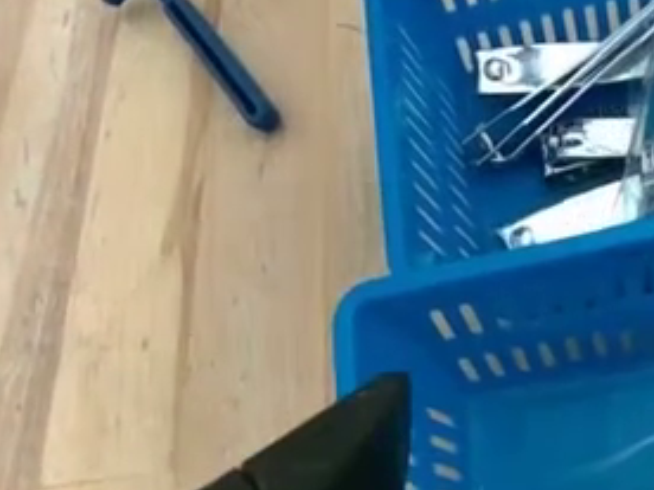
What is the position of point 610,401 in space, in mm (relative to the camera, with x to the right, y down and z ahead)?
(74, 41, 190)

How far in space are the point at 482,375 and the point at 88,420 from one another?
130 millimetres

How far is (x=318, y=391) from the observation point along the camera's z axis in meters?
0.230

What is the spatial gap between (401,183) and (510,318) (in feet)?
0.136

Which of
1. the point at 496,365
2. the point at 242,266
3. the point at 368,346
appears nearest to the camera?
the point at 368,346

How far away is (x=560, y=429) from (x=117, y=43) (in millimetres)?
244

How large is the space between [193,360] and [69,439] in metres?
0.044

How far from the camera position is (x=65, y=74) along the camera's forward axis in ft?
1.122

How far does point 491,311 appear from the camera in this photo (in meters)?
0.171

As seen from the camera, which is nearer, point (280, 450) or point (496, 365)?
point (280, 450)

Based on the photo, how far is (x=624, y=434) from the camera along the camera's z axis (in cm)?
18.5

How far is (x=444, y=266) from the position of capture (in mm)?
165

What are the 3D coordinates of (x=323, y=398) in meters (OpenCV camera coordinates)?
(0.000, 0.045, 0.228)

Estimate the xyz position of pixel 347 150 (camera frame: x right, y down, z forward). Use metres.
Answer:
(0.008, -0.032, 0.268)

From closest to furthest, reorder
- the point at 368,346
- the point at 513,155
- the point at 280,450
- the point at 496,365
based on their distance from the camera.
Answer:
the point at 280,450 → the point at 368,346 → the point at 496,365 → the point at 513,155

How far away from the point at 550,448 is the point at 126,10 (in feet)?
0.847

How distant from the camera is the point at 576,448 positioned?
0.618ft

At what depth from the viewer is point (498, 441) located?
19.7 centimetres

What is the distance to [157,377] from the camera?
25.4cm

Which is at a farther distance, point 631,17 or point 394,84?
point 631,17

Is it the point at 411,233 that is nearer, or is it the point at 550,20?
the point at 411,233

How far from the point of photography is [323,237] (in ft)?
0.836

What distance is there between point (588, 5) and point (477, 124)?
0.050m
